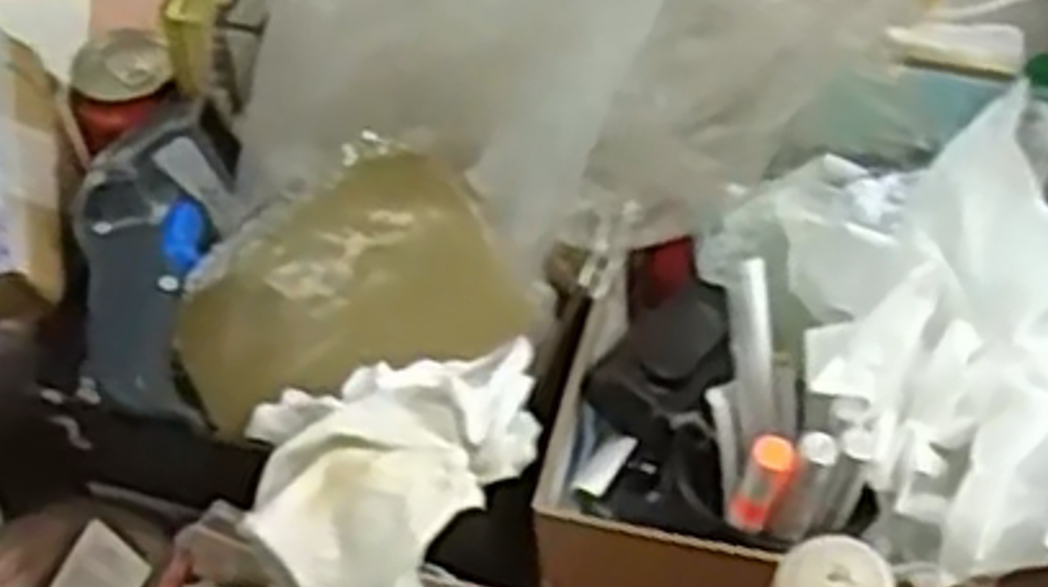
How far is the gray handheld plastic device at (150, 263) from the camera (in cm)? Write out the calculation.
Edge pixels: (177, 100), (119, 413)
Actual span ≈ 13.2 cm
Span in pixels = sqrt((177 - 119)^2 + (413 - 100)^2) = 318 px
Focal length ≈ 1630 px
Depth = focal length * actual span / span in pixels = 1630 * 13.2 / 318 = 67.7 cm
